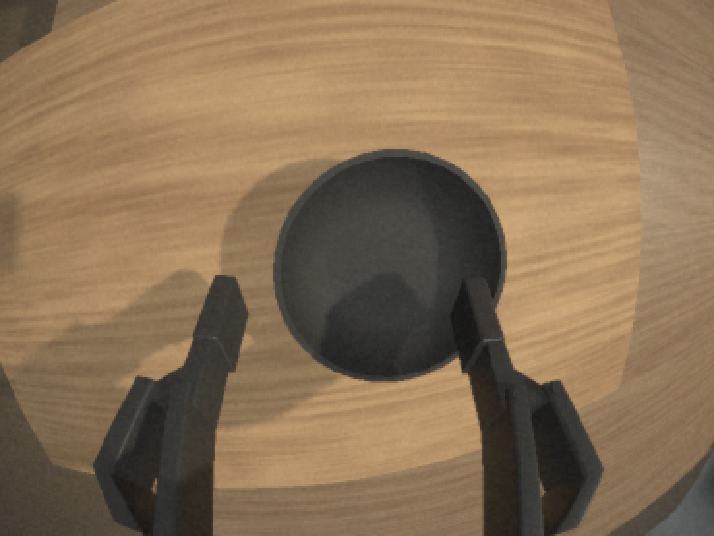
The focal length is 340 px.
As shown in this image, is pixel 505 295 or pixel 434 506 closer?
pixel 505 295

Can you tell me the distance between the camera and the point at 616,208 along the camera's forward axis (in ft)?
0.545

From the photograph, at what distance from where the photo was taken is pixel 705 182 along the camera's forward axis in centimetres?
17.8

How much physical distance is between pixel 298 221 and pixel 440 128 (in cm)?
7.9

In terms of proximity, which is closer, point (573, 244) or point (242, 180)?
point (242, 180)

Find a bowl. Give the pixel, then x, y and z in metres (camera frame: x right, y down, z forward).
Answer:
(386, 262), at (0.013, -0.003, 0.151)

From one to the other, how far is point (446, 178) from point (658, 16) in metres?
0.274

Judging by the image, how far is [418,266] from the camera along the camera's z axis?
153mm

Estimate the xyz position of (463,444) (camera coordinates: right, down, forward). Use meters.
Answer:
(0.068, 0.114, 0.189)

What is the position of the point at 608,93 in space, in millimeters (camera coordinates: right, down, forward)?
(159, -105, 149)

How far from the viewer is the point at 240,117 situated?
0.132 metres

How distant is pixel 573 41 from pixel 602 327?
0.186 metres

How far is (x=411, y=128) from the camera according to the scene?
0.467 feet

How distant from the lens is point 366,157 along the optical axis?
0.394 feet

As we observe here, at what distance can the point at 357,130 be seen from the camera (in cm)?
14.0

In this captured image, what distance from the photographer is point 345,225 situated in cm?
14.5

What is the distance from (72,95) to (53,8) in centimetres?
136.6

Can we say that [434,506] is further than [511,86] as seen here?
Yes
